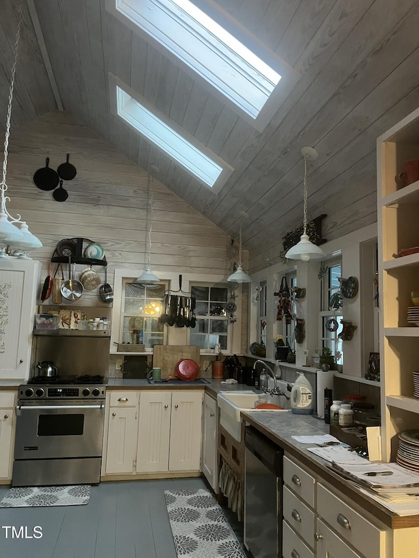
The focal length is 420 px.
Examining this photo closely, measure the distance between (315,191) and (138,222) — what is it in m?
2.41

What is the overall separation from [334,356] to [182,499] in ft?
5.93

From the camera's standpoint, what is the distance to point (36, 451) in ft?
12.5

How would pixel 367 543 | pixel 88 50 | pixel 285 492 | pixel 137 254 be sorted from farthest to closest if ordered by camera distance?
pixel 137 254 > pixel 88 50 > pixel 285 492 > pixel 367 543

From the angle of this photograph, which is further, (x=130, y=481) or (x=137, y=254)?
(x=137, y=254)

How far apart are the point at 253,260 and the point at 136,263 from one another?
53.8 inches

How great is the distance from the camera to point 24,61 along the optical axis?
3676mm

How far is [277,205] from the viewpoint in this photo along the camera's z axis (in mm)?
3607

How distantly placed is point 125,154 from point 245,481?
3763 millimetres

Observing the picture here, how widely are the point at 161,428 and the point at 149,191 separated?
2665mm

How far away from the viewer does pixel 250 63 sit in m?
2.59

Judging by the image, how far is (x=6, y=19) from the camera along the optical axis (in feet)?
10.3

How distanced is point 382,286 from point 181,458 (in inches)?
117

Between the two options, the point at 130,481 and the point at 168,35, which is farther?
the point at 130,481

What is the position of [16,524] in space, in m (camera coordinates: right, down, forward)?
(-1.42, 1.80, 3.06)

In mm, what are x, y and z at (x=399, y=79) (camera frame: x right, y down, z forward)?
(860, -903, 1888)

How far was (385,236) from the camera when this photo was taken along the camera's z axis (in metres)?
1.94

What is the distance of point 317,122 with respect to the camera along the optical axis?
242 cm

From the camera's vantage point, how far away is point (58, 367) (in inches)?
176

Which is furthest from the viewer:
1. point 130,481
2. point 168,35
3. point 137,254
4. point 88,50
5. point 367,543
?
point 137,254

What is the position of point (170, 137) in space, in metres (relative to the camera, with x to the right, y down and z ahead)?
(-0.38, -1.37, 4.04)

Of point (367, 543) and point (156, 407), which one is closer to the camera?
point (367, 543)

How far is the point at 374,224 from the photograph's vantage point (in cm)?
259
